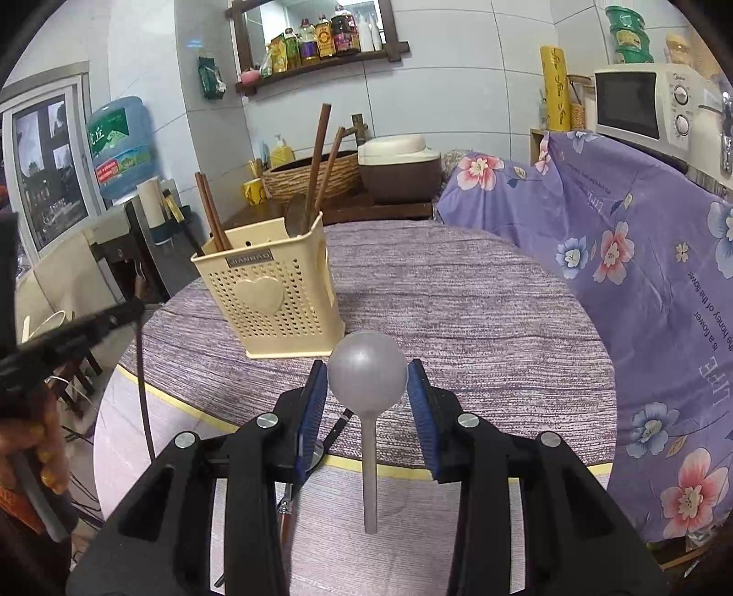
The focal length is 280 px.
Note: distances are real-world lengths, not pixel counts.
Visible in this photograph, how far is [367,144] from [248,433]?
786 mm

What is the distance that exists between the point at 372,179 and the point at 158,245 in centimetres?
80.9

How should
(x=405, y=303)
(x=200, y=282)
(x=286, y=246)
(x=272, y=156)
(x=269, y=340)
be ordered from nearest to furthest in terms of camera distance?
(x=286, y=246)
(x=269, y=340)
(x=405, y=303)
(x=200, y=282)
(x=272, y=156)

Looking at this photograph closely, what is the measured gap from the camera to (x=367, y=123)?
3.438ft

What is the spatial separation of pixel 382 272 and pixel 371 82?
0.97 metres

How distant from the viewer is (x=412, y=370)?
12.0 cm

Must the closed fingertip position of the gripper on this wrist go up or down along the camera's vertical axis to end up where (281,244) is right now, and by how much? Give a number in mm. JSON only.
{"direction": "up", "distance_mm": 84}

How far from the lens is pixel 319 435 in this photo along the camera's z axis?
24.8 centimetres

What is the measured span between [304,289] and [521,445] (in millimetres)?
244

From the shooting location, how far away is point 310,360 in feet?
1.10

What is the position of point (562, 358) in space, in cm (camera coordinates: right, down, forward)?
(22.2, 7.1, 25.9)

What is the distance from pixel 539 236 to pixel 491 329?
0.56 meters

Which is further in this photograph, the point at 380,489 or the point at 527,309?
the point at 527,309

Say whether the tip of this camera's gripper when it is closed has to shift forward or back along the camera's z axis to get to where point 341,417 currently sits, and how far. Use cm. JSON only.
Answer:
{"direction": "forward", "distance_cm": 12.6}

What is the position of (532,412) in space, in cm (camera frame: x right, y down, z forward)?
(15.7, 11.1, 21.8)

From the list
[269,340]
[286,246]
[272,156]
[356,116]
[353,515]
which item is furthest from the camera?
[272,156]

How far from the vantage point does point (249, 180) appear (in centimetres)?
116.5

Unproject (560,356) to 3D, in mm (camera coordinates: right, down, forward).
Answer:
(221, 69, 262)

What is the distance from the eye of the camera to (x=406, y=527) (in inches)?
6.37

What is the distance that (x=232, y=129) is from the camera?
0.99 meters

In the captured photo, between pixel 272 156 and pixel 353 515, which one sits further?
pixel 272 156

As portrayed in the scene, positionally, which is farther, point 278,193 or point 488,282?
point 278,193

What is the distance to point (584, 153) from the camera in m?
0.57

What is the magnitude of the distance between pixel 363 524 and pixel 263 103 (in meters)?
1.46

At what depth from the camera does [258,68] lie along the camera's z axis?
35.93 inches

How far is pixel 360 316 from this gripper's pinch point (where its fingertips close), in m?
0.26

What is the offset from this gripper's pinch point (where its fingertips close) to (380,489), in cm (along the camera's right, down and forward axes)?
(1.0, 12.5, 6.5)
